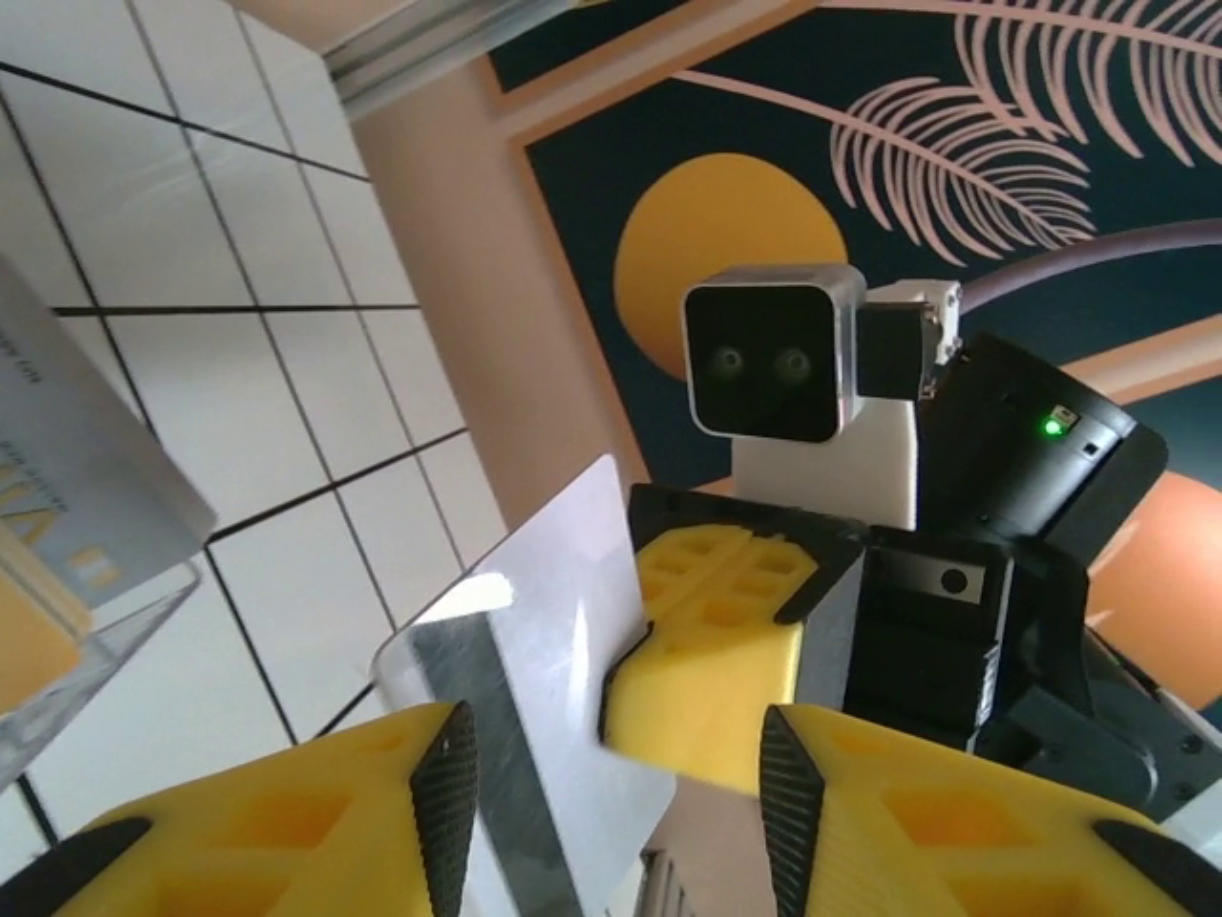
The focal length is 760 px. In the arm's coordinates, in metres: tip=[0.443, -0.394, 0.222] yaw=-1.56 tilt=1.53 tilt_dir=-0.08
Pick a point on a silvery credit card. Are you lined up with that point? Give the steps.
Silvery credit card: at (520, 650)
Where the gripper would land if lowered straight down: left of the picture
Error right in the picture ≈ -0.002 m
Error up in the picture ≈ 0.019 m
Picture right, in the arm's axes = (cos(yaw), sin(yaw)) = (cos(-1.56), sin(-1.56)) = (0.011, -1.000)
Picture up, in the arm's axes = (-sin(yaw), cos(yaw)) = (1.000, 0.011)
Move = error right × picture right + error up × picture up = -0.002 × (0.011, -1.000) + 0.019 × (1.000, 0.011) = (0.019, 0.002) m
Goal = tip + move = (0.443, -0.394) + (0.019, 0.002) = (0.462, -0.392) m
Distance to move = √(0.019² + 0.002²) = 0.019 m
Lined up (within 0.02 m)? 0.019 < 0.02, so yes
